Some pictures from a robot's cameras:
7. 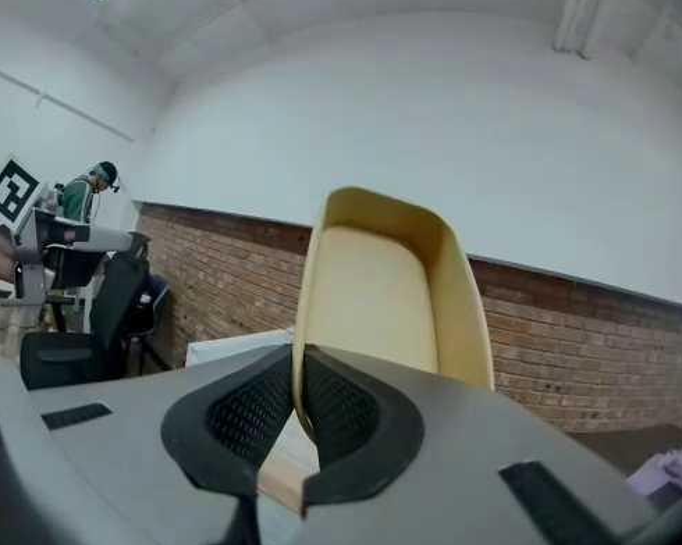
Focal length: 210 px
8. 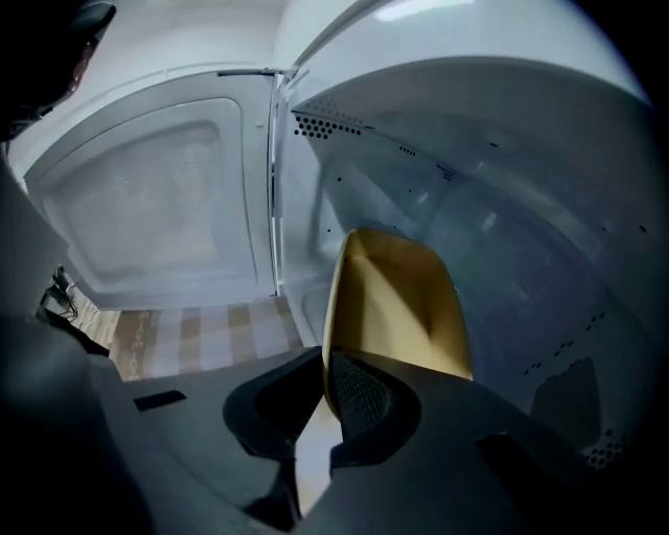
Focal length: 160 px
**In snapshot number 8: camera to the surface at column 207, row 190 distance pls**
10.7 centimetres.

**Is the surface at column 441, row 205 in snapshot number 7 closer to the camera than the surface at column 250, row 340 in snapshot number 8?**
No.

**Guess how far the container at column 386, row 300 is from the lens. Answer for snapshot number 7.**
16.7 centimetres.

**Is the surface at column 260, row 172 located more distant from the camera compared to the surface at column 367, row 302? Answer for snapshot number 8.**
No.

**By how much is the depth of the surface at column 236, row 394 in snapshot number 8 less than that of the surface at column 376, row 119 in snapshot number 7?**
84.8 centimetres.

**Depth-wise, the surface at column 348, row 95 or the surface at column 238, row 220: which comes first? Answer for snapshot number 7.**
The surface at column 348, row 95.

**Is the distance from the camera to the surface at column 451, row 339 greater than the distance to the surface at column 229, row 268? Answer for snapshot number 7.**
No.

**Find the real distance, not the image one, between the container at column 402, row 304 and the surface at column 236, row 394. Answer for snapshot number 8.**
16.6 centimetres.

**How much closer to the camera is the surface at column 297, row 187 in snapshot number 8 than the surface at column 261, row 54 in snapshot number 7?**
106.3 centimetres.

